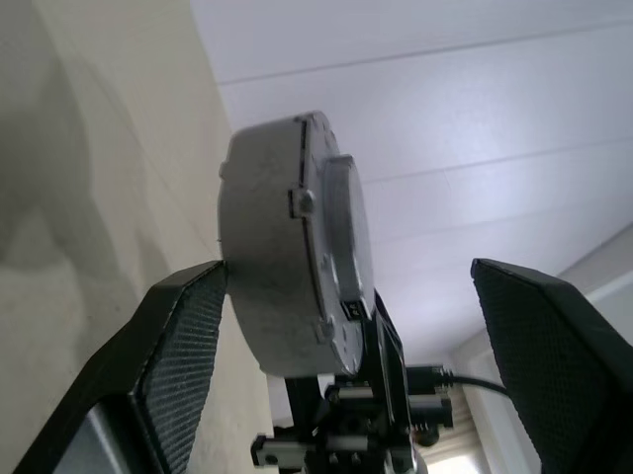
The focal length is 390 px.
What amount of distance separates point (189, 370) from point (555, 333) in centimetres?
6.8

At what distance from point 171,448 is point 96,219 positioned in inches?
6.18

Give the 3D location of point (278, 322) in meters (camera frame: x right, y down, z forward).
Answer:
(-0.010, 0.022, 0.103)

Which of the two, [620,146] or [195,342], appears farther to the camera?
[620,146]

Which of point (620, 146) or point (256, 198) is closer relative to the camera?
point (256, 198)

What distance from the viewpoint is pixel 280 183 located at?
0.10 metres

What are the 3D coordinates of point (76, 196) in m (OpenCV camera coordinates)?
(-0.110, -0.020, 0.177)

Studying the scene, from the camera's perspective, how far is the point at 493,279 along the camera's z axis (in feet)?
0.31

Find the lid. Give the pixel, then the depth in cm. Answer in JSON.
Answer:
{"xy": [341, 238], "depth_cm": 10.5}

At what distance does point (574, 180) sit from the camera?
0.87m

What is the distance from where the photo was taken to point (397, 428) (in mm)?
171

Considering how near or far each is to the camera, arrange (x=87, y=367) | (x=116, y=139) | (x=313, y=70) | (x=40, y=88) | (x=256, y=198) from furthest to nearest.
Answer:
(x=313, y=70), (x=116, y=139), (x=40, y=88), (x=256, y=198), (x=87, y=367)

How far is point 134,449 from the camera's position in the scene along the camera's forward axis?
0.200 feet

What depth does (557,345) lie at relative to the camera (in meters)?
0.07

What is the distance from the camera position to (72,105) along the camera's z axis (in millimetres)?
191

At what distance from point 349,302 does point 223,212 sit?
44 millimetres

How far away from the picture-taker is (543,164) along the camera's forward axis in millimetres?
837
